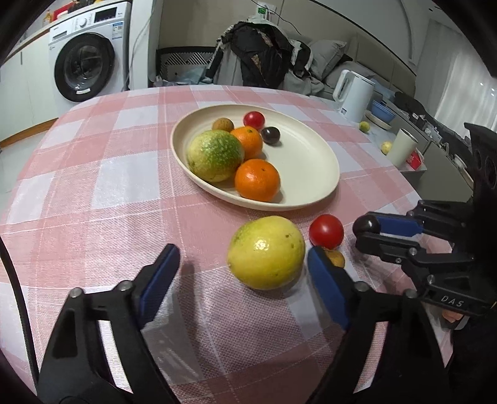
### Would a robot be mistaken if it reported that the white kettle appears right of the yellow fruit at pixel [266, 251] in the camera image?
no

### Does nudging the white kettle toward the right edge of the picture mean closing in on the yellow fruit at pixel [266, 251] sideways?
no

